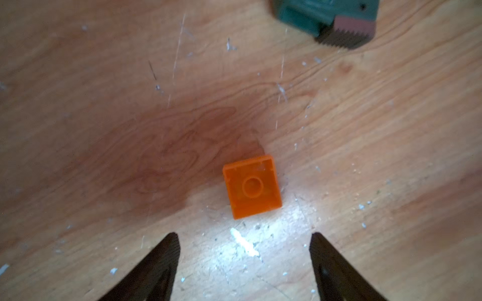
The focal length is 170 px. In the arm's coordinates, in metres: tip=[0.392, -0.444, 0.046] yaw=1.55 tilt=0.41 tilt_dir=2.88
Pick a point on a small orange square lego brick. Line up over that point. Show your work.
Small orange square lego brick: pixel (252, 186)
Going straight down, the gripper lands at: (240, 219)
Offset right in the picture ≈ 0.007 m
Offset up in the picture ≈ 0.026 m
Picture right, in the arm's axes = (cos(yaw), sin(yaw)) = (cos(1.55), sin(1.55)) = (0.021, 1.000)
Picture up, in the arm's axes = (-sin(yaw), cos(yaw)) = (-1.000, 0.021)
Move = offset right * picture right + offset up * picture up = 0.007 * (0.021, 1.000) + 0.026 * (-1.000, 0.021) = (-0.026, 0.008) m
Goal = tip + move = (0.392, -0.444) + (-0.026, 0.008) = (0.366, -0.436) m
Distance to move = sqrt((-0.026)^2 + 0.008^2) = 0.027 m
Lined up already (within 0.02 m)? 0.027 >= 0.02, so no
